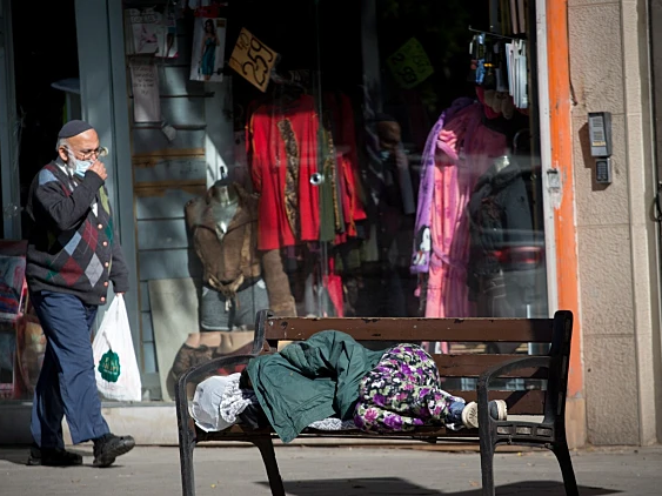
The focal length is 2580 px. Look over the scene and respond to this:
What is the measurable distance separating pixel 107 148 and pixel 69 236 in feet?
8.49

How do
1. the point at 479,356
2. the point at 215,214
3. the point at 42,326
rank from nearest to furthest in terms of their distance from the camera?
1. the point at 479,356
2. the point at 42,326
3. the point at 215,214

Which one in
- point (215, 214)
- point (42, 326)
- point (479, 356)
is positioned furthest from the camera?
point (215, 214)

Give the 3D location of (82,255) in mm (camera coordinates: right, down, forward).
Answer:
(-1358, 42, 14084)

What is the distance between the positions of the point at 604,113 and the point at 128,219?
3.54 meters

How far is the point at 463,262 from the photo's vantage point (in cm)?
1604

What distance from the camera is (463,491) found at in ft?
40.3

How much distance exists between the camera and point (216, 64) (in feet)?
54.6

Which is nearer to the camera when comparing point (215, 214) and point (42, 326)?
point (42, 326)

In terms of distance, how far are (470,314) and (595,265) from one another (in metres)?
1.37

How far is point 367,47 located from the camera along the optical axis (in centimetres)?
1624

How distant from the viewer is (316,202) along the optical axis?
16.5 meters

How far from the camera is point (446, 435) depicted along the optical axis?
1000 centimetres

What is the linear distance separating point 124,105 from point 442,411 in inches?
280

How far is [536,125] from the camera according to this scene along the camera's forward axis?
15.0 m

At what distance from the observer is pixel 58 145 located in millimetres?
14201

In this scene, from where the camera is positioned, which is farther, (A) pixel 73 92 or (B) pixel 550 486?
(A) pixel 73 92

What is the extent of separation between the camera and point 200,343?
1670 centimetres

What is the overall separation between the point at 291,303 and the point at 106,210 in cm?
231

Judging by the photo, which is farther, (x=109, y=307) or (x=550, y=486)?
(x=109, y=307)

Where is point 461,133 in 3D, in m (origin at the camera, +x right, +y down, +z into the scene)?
(0.81, -0.71, 15.94)

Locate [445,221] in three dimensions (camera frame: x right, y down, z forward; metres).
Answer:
(0.71, -0.17, 16.15)

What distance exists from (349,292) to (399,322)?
17.1ft
